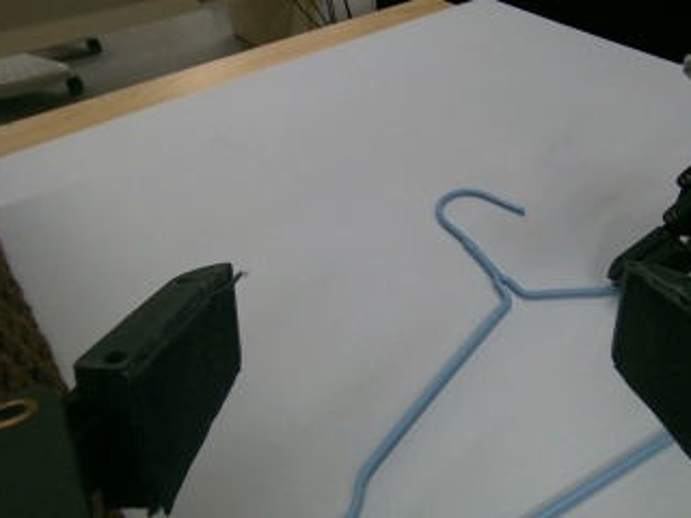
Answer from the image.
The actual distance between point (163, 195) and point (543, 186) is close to 27.8 centimetres.
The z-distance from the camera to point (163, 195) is 34.6 centimetres.
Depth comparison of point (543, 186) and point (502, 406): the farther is point (543, 186).
